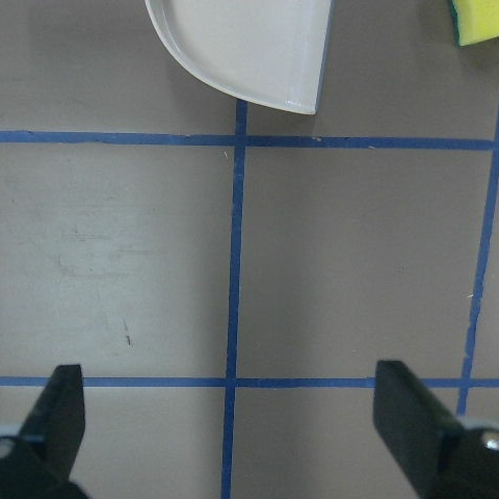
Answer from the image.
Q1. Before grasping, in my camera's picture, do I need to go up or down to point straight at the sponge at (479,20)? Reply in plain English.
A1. Should be up.

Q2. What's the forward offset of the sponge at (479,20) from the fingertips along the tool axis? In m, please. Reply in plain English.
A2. 0.291 m from the fingertips.

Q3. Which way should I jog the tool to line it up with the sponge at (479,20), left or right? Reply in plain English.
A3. That's right.

